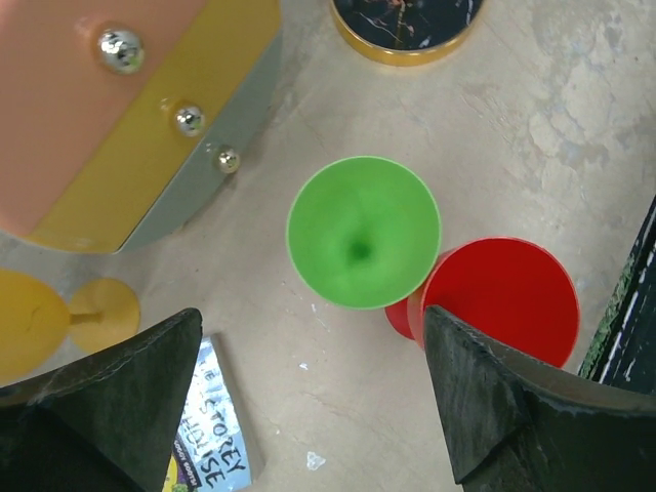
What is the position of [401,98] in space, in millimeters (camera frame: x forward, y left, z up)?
(393, -67, 149)

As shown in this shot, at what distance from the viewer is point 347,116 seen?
0.394 meters

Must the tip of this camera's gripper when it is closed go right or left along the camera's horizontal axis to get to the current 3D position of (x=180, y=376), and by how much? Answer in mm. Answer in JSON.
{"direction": "left", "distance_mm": 40}

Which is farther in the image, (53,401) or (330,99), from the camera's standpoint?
(330,99)

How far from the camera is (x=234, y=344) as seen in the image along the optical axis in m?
0.377

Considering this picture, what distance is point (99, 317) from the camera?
1.239 ft

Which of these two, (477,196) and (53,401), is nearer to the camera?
(53,401)

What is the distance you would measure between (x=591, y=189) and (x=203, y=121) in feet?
1.149

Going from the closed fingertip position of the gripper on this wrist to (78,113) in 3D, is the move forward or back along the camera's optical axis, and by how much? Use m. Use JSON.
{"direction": "forward", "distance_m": 0.048}

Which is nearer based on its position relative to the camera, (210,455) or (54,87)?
(54,87)

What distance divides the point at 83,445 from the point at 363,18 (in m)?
0.409

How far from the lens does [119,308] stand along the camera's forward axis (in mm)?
380

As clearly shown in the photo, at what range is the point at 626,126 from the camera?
0.378 metres

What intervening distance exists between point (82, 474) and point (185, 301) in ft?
1.054

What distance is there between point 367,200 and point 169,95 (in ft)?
0.458

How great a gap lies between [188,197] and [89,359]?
0.836 feet

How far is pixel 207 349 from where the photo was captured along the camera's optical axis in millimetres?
357

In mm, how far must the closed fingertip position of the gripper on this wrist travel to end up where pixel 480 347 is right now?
66

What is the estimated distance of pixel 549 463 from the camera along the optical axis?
65mm

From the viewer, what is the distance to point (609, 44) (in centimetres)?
38.7

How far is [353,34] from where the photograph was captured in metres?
0.382

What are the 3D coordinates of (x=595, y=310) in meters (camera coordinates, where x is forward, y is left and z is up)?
(0.362, -0.241, -0.056)

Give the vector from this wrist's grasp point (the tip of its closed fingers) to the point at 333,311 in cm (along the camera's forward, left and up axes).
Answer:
(22.7, -0.9, -3.3)

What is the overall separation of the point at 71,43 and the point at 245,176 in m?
0.222

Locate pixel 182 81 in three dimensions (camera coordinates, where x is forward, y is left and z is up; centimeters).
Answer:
(24.4, 9.3, 10.4)

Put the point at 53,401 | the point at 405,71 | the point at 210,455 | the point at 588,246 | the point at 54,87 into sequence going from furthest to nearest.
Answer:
the point at 405,71 → the point at 588,246 → the point at 210,455 → the point at 54,87 → the point at 53,401

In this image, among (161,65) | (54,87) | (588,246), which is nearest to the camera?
(54,87)
